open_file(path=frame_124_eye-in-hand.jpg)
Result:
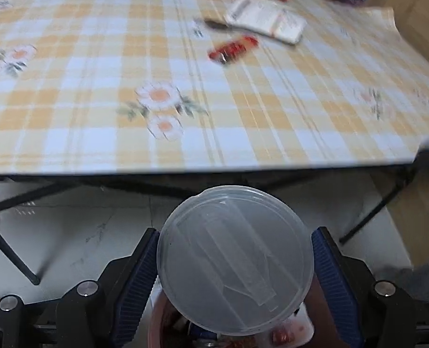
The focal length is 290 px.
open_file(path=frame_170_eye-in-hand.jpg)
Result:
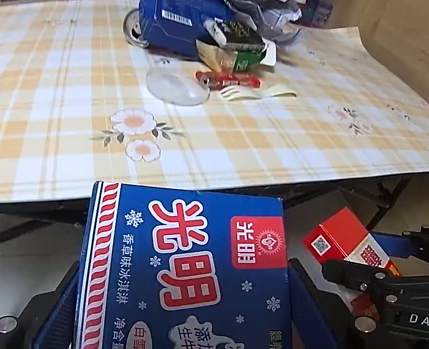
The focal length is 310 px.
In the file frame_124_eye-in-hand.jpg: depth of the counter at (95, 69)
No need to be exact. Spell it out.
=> ten inches
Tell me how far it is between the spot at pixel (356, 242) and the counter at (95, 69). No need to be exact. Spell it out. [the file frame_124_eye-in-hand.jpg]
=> thirty-two inches
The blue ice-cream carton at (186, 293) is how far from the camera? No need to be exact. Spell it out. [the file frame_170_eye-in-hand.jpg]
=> four inches
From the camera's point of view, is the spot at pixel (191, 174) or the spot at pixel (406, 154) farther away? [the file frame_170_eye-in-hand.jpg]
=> the spot at pixel (406, 154)
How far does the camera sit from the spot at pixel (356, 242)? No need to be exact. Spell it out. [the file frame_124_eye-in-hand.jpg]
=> thirty-one inches
